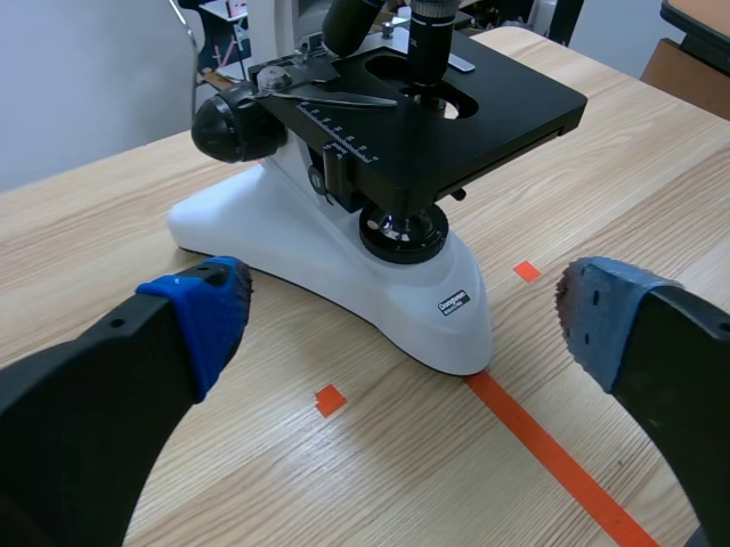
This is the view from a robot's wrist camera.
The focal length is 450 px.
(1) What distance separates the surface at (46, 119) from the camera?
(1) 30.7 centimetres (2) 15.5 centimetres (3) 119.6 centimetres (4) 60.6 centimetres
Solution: 3
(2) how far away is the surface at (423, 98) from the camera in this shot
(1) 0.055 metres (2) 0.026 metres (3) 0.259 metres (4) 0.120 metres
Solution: 3
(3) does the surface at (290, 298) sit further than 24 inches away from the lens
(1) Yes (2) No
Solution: 2
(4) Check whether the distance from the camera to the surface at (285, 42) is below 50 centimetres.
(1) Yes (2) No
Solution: 1
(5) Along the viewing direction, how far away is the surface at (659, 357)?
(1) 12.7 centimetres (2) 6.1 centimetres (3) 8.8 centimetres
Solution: 3
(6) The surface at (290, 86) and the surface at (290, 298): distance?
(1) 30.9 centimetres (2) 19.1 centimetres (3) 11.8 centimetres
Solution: 2
